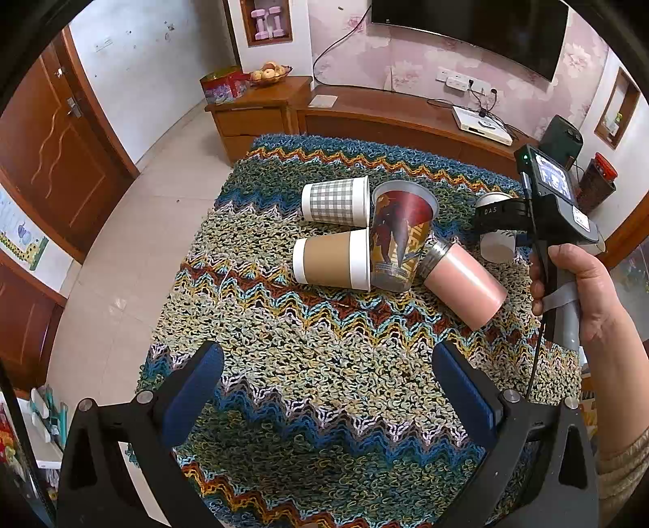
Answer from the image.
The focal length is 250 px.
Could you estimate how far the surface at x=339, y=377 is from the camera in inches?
10.1
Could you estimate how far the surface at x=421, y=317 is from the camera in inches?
10.9
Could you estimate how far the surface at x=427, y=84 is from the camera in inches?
41.9
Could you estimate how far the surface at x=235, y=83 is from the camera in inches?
36.2
